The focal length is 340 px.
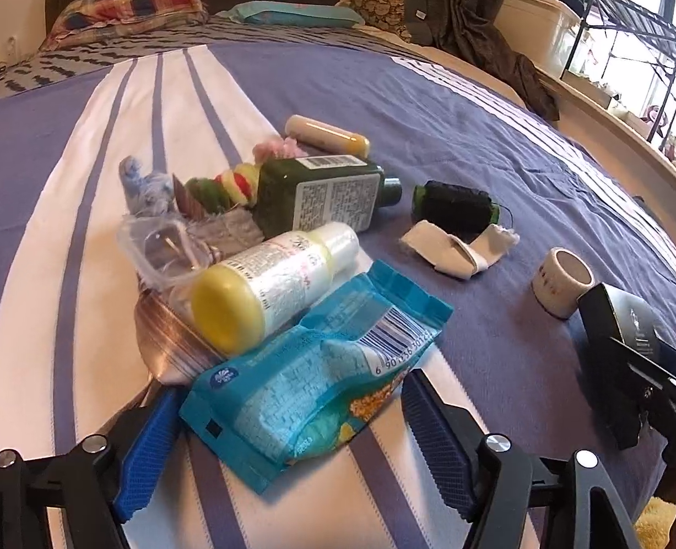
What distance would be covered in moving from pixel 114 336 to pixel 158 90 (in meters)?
0.371

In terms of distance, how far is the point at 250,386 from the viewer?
0.093 metres

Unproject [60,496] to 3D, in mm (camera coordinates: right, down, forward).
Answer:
(-60, 50, 44)

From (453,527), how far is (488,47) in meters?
1.402

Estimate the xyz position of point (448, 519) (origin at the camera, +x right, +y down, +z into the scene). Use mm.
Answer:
(41, 82, 89)

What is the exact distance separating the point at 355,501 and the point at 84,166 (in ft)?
0.948

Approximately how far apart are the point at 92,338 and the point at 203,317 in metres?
0.060

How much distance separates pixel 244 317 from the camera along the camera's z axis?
0.102 m

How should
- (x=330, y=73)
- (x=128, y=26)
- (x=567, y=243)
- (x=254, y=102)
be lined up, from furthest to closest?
1. (x=128, y=26)
2. (x=330, y=73)
3. (x=254, y=102)
4. (x=567, y=243)

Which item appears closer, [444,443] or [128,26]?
[444,443]

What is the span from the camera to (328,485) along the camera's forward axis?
9.5 centimetres

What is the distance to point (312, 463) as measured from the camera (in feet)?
0.326

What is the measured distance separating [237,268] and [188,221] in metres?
0.066

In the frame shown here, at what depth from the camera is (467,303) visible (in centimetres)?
16.3

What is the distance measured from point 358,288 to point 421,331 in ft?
0.097

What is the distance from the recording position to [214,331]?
105mm

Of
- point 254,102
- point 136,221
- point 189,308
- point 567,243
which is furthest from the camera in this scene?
point 254,102

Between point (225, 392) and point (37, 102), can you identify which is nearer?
point (225, 392)

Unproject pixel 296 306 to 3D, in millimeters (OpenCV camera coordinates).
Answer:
(-14, 11, 118)

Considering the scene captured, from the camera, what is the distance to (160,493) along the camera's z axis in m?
0.081

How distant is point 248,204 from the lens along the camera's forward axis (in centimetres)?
16.8

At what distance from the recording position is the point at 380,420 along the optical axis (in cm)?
11.3

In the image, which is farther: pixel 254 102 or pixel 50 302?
pixel 254 102
